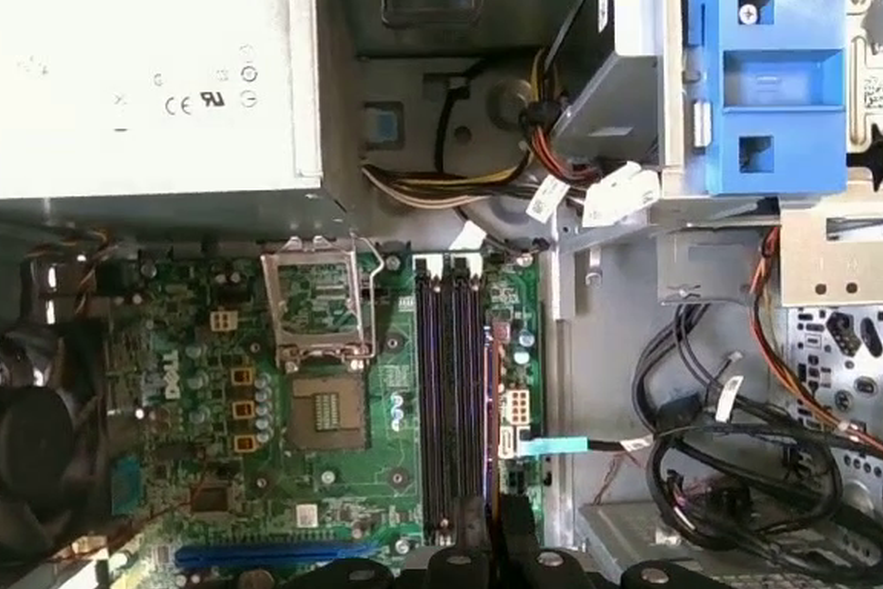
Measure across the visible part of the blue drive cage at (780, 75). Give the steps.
Real size ≈ 4.2 cm
Opposite edges: (702, 75), (845, 75)
Size in the image = 845 - 702 = 143 px
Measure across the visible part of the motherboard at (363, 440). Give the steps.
Real size ≈ 22.3 cm
Opposite edges: (122, 451), (530, 434)
Size in the image = √((530 - 122)² + (451 - 434)²) = 408 px
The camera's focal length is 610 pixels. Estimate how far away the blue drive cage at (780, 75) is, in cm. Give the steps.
Distance from the camera = focal length · real size / size in the image = 610 · 4.2 / 143 = 17.9 cm
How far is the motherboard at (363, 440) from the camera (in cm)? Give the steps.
Distance from the camera = focal length · real size / size in the image = 610 · 22.3 / 408 = 33.3 cm
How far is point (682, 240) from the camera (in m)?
0.293
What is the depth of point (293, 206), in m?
0.221
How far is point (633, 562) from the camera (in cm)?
27.9
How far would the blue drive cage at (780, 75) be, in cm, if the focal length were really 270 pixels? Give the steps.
Distance from the camera = focal length · real size / size in the image = 270 · 4.2 / 143 = 7.9 cm
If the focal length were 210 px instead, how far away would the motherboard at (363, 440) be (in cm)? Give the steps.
Distance from the camera = focal length · real size / size in the image = 210 · 22.3 / 408 = 11.5 cm
